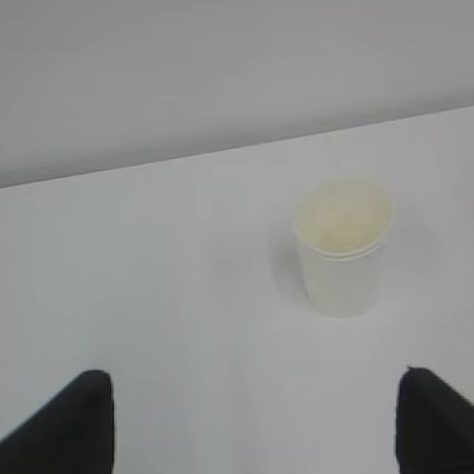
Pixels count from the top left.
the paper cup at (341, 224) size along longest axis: 0.100 m
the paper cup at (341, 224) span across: 0.053 m
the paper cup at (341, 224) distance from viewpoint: 0.405 m
